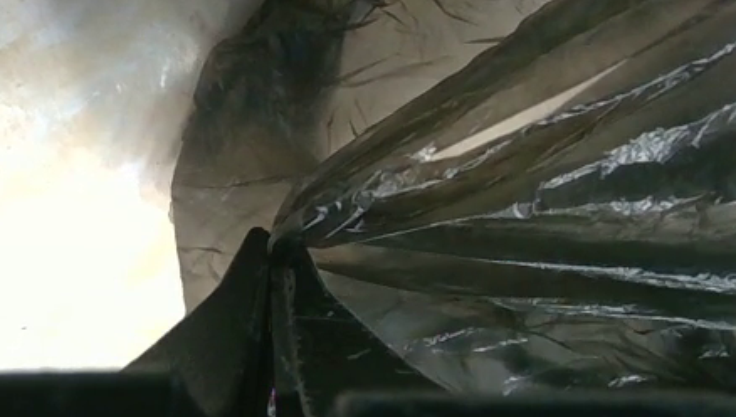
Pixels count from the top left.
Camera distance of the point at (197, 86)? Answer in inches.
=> 7.0 inches
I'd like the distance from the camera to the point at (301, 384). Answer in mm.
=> 78 millimetres
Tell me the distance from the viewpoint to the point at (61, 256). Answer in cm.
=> 19.8 centimetres
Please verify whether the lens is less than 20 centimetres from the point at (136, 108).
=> yes
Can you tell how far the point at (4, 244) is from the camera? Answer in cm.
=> 18.1 centimetres
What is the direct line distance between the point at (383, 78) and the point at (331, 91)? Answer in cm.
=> 1.1 centimetres
